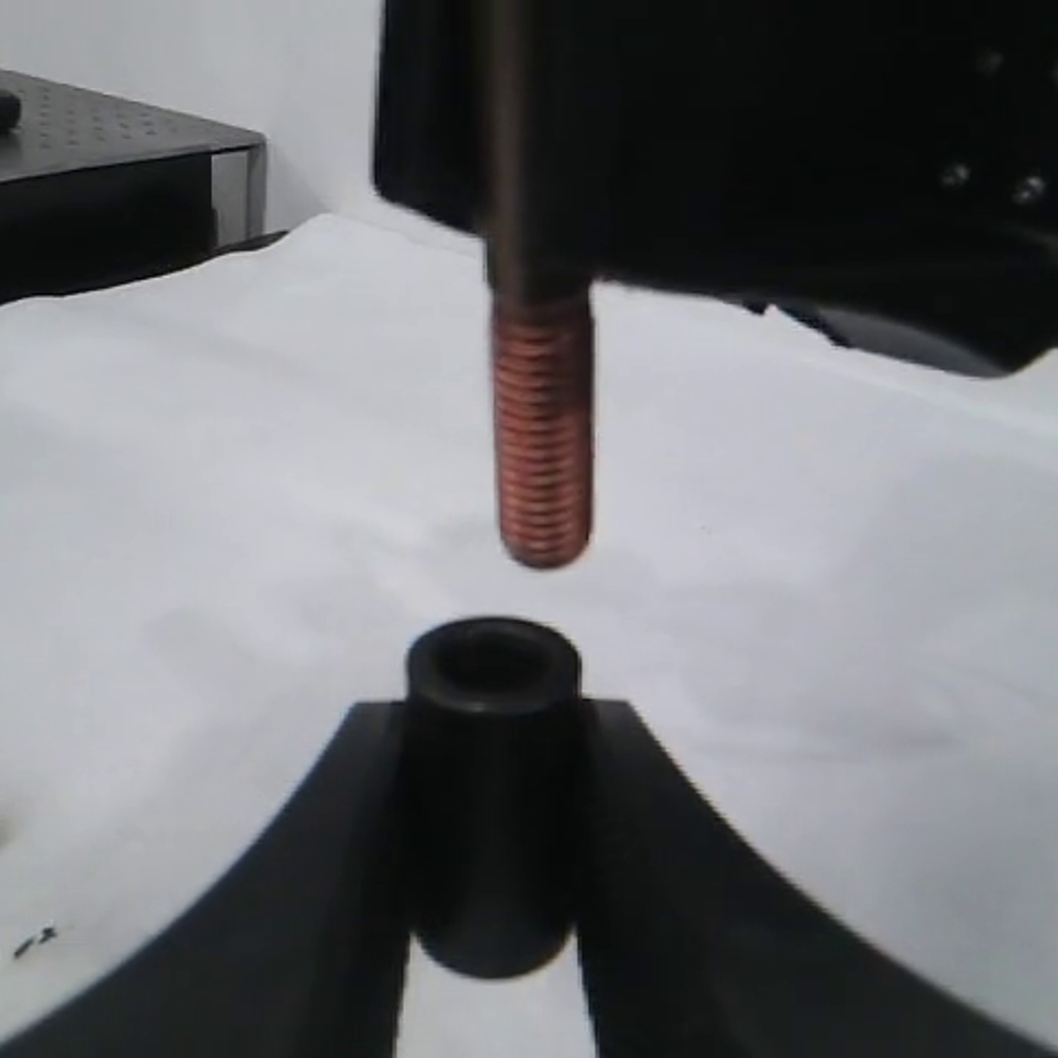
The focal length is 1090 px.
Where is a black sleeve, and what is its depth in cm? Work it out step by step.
Pixel: (492, 849)
Endpoints: (488, 979), (497, 618)
Apparent size = √((497 - 488)² + (979 - 618)²) = 361 px
True size ≈ 3.6 cm
Distance = focal length × true size / apparent size = 1090 × 3.6 / 361 = 10.9 cm
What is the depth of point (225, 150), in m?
0.79
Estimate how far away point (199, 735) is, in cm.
31.5
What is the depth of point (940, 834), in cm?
32.5
